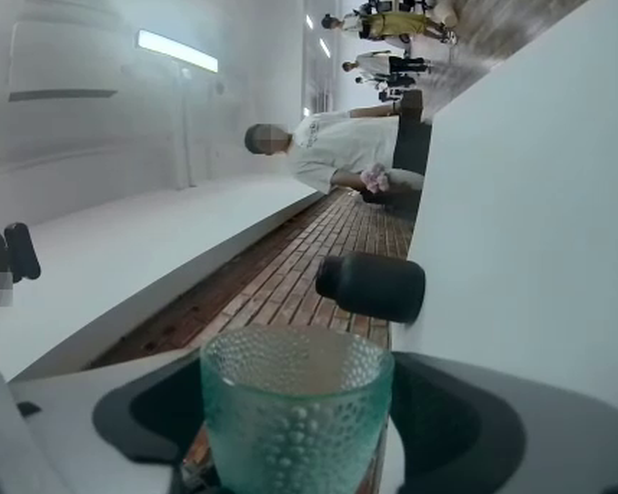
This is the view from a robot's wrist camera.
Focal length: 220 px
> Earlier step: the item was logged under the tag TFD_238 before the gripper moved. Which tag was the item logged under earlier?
TFD_238
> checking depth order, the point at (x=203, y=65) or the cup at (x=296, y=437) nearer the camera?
the cup at (x=296, y=437)
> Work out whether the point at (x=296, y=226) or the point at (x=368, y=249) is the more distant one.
the point at (x=296, y=226)
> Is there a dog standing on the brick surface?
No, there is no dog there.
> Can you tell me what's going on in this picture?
In a sideways view of a bright indoor space, a bumpy teal glass is close to the camera between dark gripper parts, with a black bottle-like container on a white surface and several people in the background.
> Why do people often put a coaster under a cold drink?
A coaster catches the moisture that forms on the outside and protects the table from water marks.
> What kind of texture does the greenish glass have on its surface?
Raised round bumps
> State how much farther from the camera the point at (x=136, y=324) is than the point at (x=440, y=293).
about 17.5 centimeters
